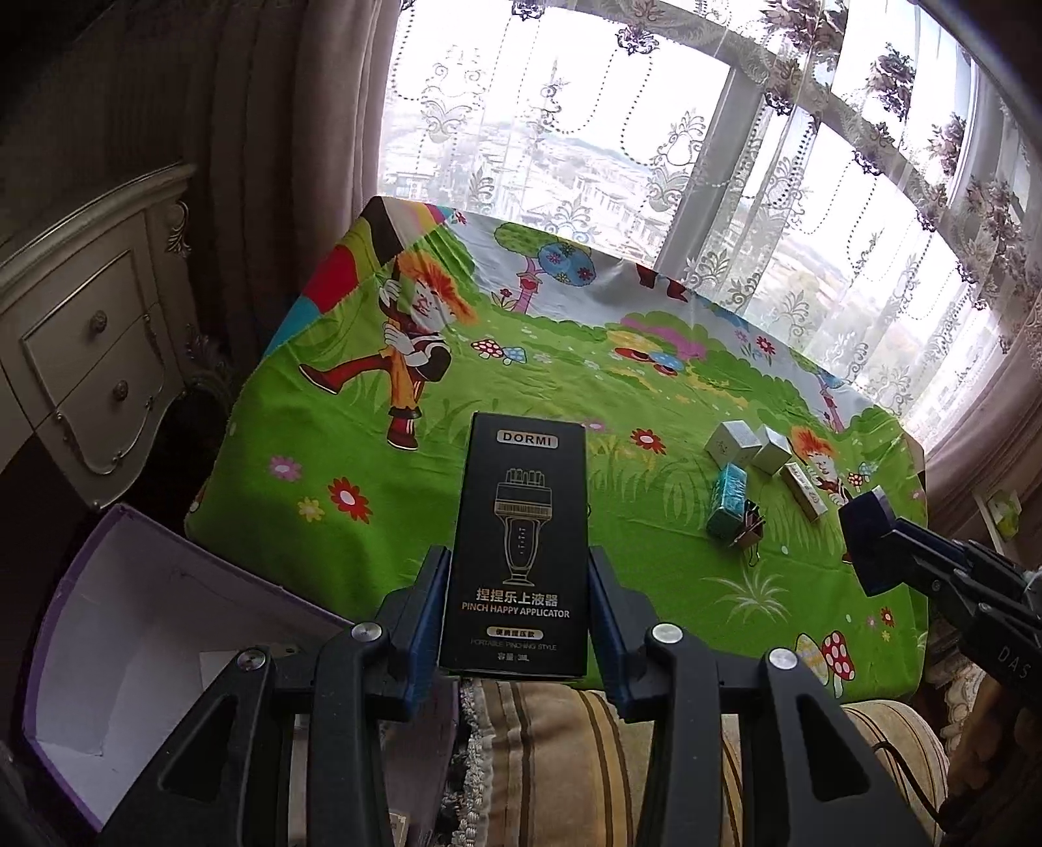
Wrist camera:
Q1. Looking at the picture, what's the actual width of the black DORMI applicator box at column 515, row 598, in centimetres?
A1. 3.8 cm

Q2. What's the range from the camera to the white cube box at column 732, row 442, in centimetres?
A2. 37.5 cm

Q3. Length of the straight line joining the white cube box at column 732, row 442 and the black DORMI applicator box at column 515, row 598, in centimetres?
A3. 35.9 cm

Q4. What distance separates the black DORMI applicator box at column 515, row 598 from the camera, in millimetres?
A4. 102 mm

